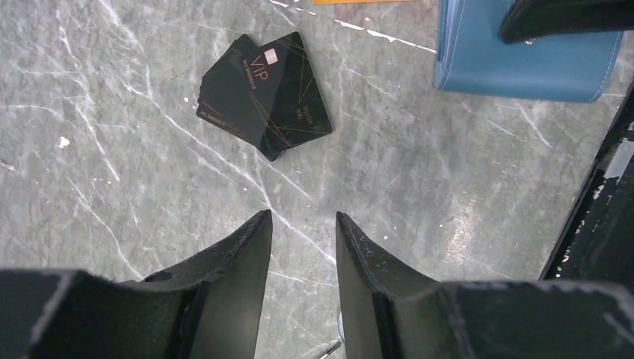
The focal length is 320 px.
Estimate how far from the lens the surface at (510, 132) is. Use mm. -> about 242 millimeters
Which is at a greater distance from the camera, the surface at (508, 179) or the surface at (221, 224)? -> the surface at (221, 224)
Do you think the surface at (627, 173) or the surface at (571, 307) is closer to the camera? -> the surface at (571, 307)
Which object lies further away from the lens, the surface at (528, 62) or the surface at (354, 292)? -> the surface at (528, 62)
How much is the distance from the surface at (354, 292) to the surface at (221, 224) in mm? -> about 228 millimeters
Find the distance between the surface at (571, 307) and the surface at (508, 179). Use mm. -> about 246 millimeters
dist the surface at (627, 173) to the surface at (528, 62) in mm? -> about 109 millimeters
